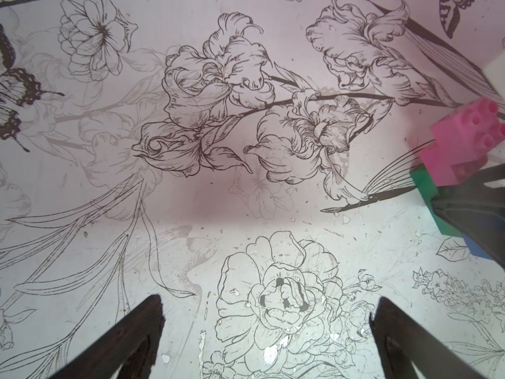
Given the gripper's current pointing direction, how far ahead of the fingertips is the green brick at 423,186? around 10.9 cm
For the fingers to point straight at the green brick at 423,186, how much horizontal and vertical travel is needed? right 13.8 cm and up 0.2 cm
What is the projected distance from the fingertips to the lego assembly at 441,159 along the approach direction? around 9.0 cm
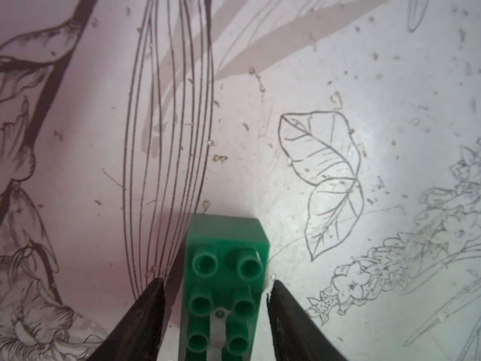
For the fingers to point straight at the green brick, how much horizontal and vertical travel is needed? right 0.2 cm and up 2.1 cm
